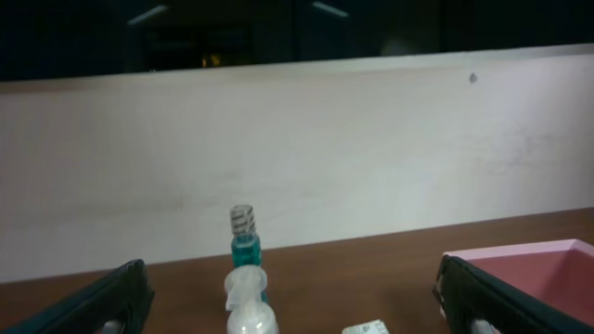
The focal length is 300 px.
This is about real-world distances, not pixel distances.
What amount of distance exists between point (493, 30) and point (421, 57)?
186 mm

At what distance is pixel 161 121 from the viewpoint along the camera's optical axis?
1.873 ft

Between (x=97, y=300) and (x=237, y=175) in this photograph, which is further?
(x=237, y=175)

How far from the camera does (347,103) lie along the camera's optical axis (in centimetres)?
61.2

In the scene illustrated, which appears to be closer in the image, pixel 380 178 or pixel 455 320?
pixel 455 320

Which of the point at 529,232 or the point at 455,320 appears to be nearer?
the point at 455,320

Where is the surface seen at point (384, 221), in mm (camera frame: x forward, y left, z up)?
(679, -196, -121)

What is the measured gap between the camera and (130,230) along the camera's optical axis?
0.606 m

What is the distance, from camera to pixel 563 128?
69.4 centimetres

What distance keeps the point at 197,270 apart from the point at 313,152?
1.074 ft

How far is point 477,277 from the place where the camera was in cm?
7.7

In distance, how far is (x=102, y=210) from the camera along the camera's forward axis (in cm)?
59.0

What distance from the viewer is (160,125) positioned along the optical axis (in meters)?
0.572

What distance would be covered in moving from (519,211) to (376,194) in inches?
14.72

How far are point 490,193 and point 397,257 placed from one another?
31.2 cm

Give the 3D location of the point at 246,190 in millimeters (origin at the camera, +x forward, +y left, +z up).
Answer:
(622, 106, -47)

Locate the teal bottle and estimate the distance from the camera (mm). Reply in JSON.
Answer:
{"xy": [245, 243], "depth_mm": 384}

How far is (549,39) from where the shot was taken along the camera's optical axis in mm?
664
